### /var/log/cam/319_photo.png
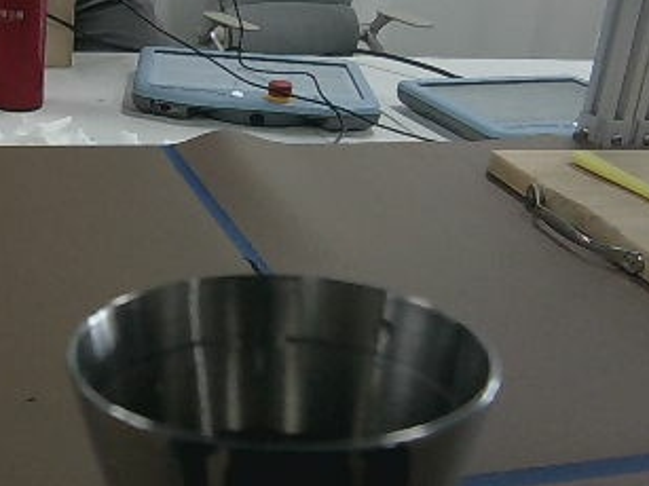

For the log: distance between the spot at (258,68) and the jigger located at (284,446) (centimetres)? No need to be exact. I'd say 113 cm.
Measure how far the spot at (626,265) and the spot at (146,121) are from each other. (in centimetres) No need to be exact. About 63 cm apart.
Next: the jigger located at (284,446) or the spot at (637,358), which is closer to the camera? The closer one is the jigger located at (284,446).
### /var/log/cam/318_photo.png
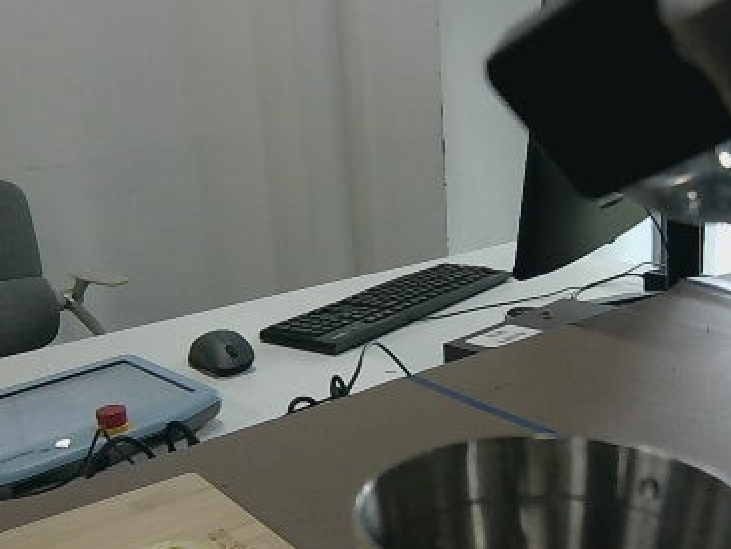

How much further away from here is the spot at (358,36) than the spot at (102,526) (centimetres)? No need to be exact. The gap is 198 cm.
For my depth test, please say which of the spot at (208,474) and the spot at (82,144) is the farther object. Farther: the spot at (82,144)
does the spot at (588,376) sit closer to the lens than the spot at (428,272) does Yes.
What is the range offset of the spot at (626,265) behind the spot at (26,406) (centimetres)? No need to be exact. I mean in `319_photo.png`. I'd say 22 cm.
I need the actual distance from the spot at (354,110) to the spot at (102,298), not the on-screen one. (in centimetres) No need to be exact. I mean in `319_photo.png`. It comes to 70 cm.
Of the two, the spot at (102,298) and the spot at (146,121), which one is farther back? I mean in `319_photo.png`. The spot at (146,121) is further away.
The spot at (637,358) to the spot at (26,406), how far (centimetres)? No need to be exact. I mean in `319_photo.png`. They're about 31 cm apart.
